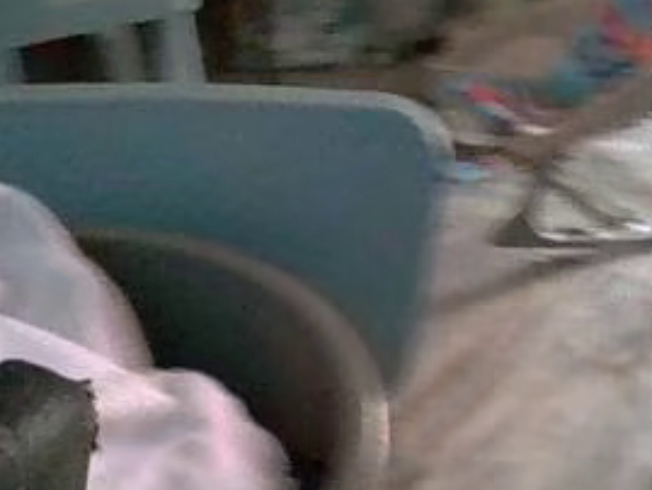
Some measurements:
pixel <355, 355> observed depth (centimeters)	41
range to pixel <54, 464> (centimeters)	9
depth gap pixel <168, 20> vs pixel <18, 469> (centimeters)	122
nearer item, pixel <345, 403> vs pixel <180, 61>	pixel <345, 403>
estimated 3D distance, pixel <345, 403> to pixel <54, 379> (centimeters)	31
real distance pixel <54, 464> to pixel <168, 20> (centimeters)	127
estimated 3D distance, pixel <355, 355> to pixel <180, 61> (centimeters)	98
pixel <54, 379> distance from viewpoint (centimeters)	9
